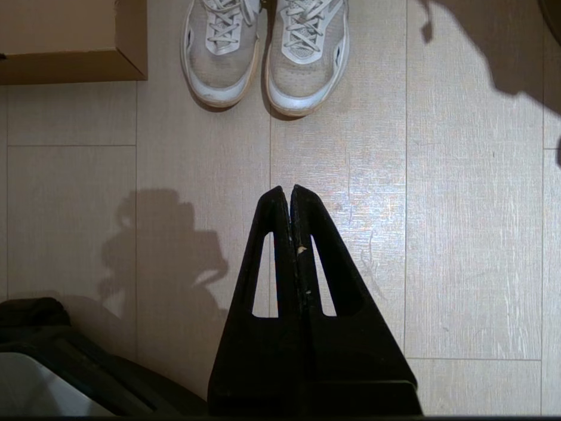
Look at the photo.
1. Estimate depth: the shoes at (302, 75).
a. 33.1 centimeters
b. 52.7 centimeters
b
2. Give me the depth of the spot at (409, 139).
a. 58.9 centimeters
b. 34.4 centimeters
a
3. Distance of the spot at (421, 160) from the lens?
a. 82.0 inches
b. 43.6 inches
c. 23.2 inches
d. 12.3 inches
c
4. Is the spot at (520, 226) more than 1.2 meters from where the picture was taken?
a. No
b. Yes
a
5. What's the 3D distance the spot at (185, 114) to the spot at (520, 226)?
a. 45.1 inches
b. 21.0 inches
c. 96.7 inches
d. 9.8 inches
b
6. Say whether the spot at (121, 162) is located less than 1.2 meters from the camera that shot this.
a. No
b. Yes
b
